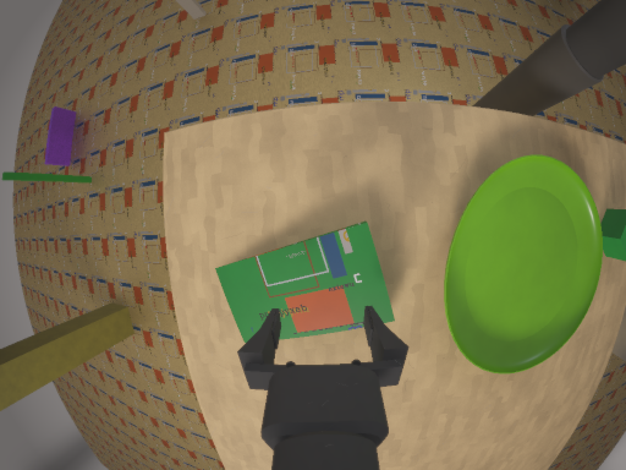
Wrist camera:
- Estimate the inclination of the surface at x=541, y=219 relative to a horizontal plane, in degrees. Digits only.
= 0
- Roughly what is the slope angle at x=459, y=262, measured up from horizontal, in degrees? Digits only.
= 23
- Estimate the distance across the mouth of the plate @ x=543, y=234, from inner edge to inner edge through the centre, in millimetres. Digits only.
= 221
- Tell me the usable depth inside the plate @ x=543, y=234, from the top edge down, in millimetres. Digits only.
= 22
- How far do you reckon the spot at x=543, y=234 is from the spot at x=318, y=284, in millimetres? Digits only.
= 239
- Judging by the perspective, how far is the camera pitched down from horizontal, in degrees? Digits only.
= 79
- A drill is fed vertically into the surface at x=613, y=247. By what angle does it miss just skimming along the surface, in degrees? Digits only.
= 0
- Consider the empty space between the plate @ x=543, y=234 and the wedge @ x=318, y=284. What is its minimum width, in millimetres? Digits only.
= 46
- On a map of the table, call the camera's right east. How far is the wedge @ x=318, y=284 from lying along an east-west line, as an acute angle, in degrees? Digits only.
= 18
